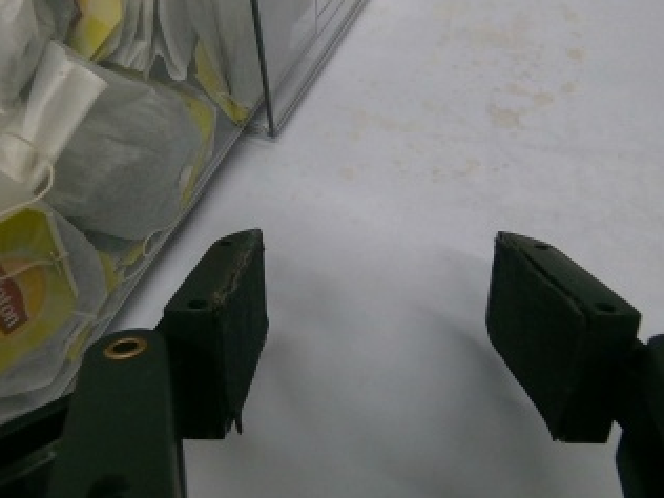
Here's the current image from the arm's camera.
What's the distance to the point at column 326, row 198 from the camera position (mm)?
about 136 mm
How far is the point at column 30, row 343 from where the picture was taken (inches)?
about 3 in
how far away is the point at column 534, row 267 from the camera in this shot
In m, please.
about 0.08 m
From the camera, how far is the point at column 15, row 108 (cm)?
about 8 cm
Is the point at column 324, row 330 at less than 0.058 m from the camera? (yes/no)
no
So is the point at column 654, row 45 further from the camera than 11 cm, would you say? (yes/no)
yes
